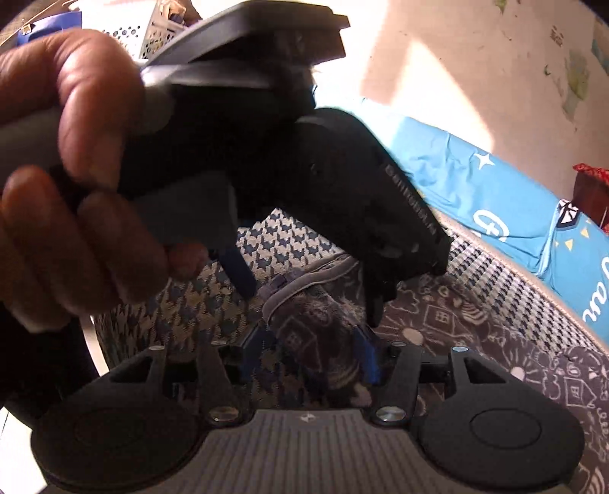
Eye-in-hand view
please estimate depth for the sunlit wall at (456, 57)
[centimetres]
74.9 cm

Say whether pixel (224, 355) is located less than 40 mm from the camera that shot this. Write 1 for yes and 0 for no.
0

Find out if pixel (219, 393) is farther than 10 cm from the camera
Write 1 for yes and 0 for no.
0

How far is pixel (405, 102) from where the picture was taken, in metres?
0.874 m

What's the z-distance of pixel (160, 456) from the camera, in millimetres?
39 mm

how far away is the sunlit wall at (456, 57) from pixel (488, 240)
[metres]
0.827 m

